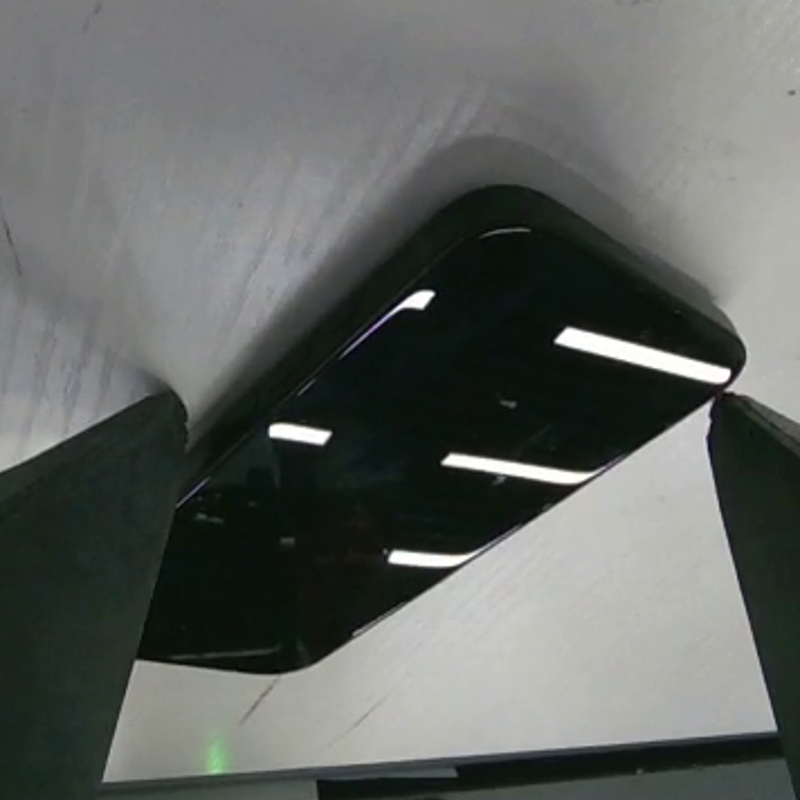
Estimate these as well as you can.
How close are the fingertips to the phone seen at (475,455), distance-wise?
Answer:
17 mm.
